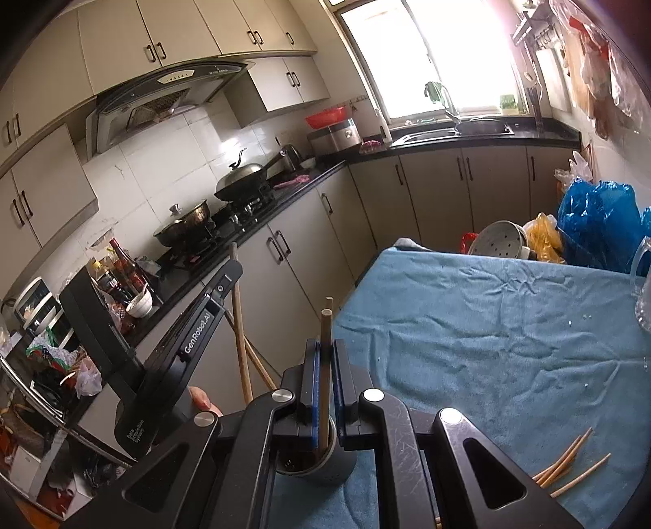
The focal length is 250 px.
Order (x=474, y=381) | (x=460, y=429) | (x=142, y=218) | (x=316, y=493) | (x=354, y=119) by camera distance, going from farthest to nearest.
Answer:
(x=354, y=119) > (x=142, y=218) > (x=474, y=381) > (x=316, y=493) > (x=460, y=429)

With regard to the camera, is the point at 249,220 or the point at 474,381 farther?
the point at 249,220

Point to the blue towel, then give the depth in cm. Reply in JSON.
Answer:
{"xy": [488, 334], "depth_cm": 30.4}

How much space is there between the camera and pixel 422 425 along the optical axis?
65 mm

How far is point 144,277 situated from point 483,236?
1.269 metres

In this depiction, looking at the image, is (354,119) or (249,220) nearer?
(249,220)

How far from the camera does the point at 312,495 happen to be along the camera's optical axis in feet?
0.723

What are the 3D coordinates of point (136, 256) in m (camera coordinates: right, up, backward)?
(-0.973, 0.130, -1.059)

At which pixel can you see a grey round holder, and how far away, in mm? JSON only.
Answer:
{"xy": [326, 468], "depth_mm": 188}

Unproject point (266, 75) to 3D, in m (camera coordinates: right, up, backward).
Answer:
(-0.347, 1.315, -1.164)

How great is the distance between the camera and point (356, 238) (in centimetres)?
160.0

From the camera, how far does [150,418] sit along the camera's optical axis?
0.103 m

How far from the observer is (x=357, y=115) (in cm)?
166.0

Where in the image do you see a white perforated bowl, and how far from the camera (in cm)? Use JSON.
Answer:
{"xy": [499, 240], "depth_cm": 67.2}

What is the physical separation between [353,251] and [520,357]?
1.382m

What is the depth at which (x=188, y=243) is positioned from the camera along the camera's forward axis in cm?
102.7

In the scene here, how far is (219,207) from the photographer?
1.428 metres

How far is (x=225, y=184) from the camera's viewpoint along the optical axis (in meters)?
1.139

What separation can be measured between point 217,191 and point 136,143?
0.596m

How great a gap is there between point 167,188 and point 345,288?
123.6 cm

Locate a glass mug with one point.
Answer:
(643, 285)
